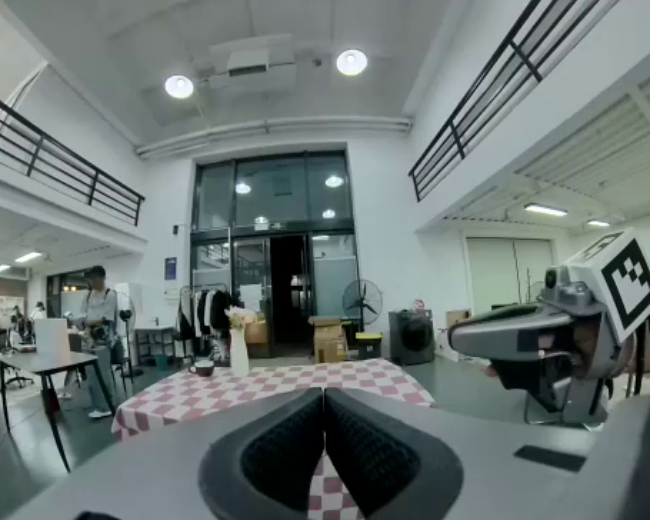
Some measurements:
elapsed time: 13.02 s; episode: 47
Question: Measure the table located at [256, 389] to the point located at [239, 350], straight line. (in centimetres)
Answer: 29 centimetres

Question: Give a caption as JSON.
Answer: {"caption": "Gripper view of a checkered table in a bright two-storey room"}

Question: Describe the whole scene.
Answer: A gripper with dark jaws points toward a table with a red-and-white checkered cloth, holding a white vase and a small dark cup or bowl. Behind it are a tall glass doorway, a clothes rack, cardboard boxes and a large fan. Railed upper levels run along both sides, a person in a cap stands at the left, and a device with a black-and-white marker cube is at the right.

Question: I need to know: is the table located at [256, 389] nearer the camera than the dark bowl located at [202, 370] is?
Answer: yes

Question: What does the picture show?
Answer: A wide-angle view from a gripper shows a table with a checkered cloth in a high-ceilinged white room, with a glass entrance behind it.

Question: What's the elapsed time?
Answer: 13.02 s

